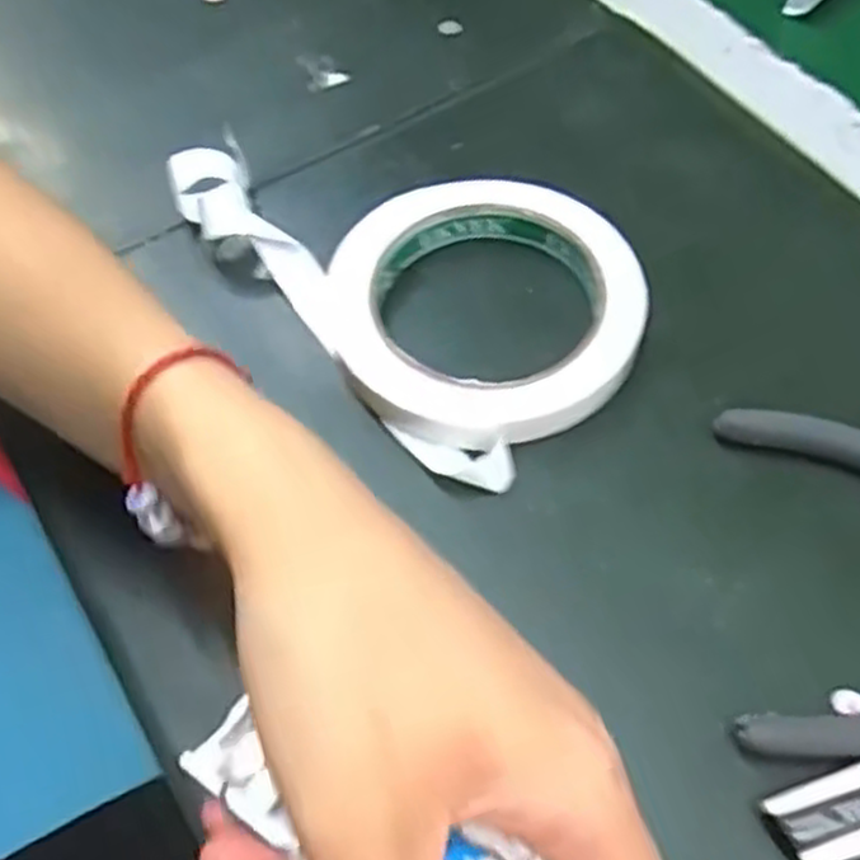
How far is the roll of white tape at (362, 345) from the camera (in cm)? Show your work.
Endpoints: (180, 151), (507, 491)
True size: about 16.6 cm
Size in pixels = sqrt((507 - 180)^2 + (491 - 151)^2) = 472 px
Focal length: about 930 px
Depth = focal length * true size / size in pixels = 930 * 16.6 / 472 = 32.7 cm
